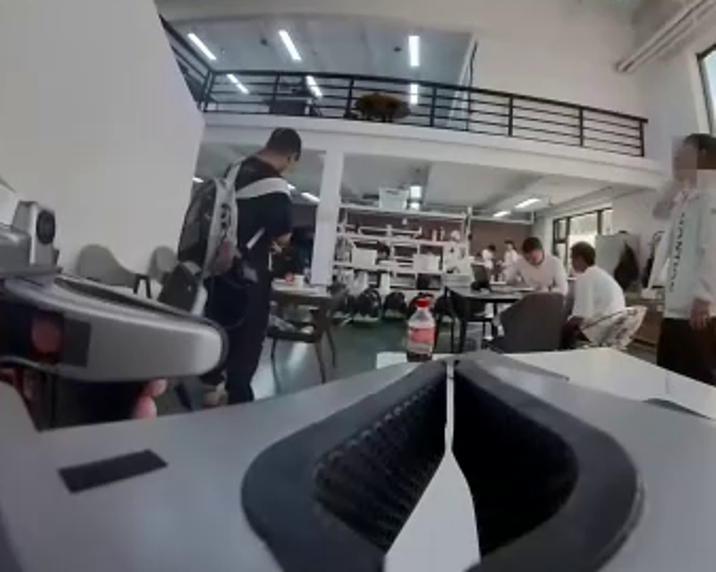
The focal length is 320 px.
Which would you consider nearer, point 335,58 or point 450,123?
point 450,123

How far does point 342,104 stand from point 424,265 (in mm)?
2706

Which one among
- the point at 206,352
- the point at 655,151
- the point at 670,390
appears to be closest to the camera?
the point at 206,352

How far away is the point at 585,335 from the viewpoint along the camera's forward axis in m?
1.719

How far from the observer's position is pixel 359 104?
164.94 inches

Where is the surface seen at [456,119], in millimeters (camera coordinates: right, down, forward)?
(1307, -2304, 3895)

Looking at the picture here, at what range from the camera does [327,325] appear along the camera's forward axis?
7.988 ft

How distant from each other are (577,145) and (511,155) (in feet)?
3.970

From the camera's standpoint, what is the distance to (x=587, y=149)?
3.543 meters

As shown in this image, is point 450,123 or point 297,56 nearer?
point 450,123

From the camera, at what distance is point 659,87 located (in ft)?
9.492

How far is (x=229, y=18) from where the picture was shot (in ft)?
13.169

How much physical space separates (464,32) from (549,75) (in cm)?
152.4

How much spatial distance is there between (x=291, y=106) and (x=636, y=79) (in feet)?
19.308

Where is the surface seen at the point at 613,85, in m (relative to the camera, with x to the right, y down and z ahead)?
(4.049, -3.139, 3.393)

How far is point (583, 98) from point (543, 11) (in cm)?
162.6

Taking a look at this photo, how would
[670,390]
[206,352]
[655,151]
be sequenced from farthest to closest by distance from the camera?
1. [655,151]
2. [670,390]
3. [206,352]

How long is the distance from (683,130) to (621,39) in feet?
6.965

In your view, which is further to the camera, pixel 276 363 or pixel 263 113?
pixel 263 113

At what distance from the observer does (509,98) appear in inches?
148.87

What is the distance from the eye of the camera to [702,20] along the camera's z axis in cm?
164.4

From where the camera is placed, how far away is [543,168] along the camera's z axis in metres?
3.773

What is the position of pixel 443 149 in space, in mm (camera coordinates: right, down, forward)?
(1120, -1845, 3963)
